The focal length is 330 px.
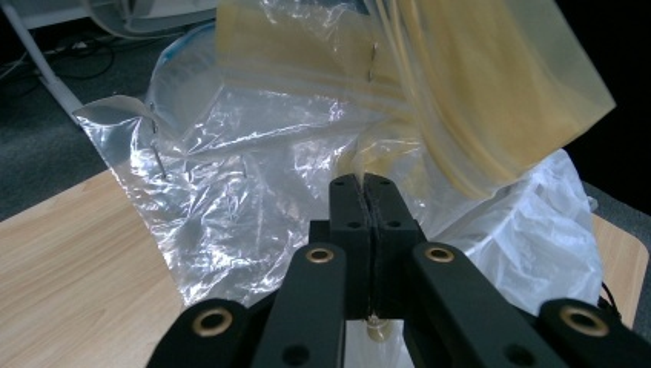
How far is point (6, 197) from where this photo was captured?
111.4 centimetres

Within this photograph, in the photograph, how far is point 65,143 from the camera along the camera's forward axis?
1.288 metres

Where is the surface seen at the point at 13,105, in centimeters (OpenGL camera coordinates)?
(-131.7, 33.5, -139.5)

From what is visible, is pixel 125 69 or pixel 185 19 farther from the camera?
pixel 125 69

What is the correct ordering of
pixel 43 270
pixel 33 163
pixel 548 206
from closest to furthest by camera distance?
pixel 548 206 → pixel 43 270 → pixel 33 163

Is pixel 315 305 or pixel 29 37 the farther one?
pixel 29 37

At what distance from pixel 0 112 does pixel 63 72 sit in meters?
0.326

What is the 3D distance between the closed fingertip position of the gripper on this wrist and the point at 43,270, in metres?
0.397

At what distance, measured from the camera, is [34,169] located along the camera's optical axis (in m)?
1.197

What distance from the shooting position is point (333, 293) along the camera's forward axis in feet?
0.202

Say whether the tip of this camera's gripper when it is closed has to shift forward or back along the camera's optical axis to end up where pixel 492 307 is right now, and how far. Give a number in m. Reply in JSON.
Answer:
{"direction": "back", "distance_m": 0.057}

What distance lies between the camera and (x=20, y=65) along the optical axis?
150.5 cm

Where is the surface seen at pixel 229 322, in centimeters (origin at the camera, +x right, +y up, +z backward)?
(-1.7, -2.4, -5.7)

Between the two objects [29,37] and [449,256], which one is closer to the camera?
[449,256]

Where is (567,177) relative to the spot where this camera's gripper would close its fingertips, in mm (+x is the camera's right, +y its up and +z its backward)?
(110, 11, -51)

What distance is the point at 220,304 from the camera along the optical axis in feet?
0.200

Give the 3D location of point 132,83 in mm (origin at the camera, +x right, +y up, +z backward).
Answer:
(-914, 479, -1568)

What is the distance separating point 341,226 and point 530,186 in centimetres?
12.0

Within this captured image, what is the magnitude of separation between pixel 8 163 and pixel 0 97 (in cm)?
44.3

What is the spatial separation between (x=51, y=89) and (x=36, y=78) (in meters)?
0.184

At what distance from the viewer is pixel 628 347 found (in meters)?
0.050

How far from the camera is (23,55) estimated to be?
149.5 cm

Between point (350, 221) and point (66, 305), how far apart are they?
1.241 ft

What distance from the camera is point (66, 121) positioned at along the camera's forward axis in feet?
4.476

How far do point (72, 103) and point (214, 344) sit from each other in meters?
1.735

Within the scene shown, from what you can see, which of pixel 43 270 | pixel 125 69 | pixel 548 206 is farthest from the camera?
pixel 125 69

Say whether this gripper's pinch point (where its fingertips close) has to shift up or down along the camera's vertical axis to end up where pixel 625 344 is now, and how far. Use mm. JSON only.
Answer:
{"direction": "down", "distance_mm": 17}
